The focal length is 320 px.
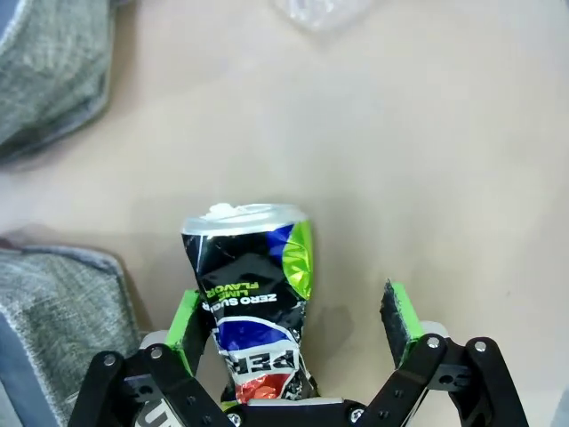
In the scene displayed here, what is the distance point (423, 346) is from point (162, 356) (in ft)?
0.29

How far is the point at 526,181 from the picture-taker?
0.16 meters

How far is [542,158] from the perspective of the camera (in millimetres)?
153

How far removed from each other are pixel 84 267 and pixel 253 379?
106mm

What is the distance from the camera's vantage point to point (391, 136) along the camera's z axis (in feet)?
0.52

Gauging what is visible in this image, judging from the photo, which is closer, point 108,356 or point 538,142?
point 108,356

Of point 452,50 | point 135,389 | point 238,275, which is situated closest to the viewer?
point 135,389

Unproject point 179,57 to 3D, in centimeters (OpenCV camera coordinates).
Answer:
(-6.0, -9.1, 16.0)

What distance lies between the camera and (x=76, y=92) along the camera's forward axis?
13.9cm

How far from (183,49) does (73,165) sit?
3.86 inches

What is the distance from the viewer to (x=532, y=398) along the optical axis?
0.17 meters

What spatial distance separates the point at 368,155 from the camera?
16.1 cm

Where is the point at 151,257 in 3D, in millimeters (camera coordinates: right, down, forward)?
(-77, 22, 175)

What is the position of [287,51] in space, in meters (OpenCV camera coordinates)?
(0.001, -0.090, 0.157)

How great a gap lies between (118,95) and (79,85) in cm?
3.1

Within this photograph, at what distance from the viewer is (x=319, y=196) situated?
0.17m

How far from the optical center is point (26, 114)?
0.12 meters

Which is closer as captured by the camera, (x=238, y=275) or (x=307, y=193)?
(x=238, y=275)

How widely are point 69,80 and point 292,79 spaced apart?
0.12 meters

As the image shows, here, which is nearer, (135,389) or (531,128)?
(135,389)

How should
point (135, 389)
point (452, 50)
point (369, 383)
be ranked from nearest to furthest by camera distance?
point (135, 389)
point (452, 50)
point (369, 383)

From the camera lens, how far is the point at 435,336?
104mm

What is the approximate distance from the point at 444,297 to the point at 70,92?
235mm
